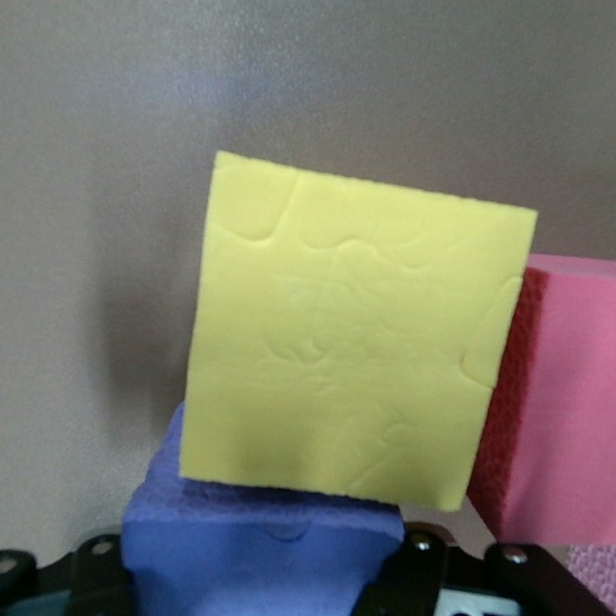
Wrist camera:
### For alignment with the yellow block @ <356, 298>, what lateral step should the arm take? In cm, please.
With respect to the gripper tips, the lateral displacement of the yellow block @ <356, 298> is 1.9cm to the right.

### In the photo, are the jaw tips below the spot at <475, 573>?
No.

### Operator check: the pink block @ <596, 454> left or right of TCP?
In the photo, the pink block @ <596, 454> is found to the right of the gripper.

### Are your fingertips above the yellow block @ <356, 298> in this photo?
No.

